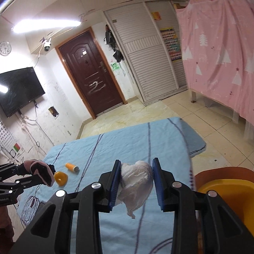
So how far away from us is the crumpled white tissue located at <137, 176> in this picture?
0.10 metres
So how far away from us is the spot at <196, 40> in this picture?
0.99 metres
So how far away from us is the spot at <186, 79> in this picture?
1.55 metres
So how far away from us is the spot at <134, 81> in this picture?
2.06 metres
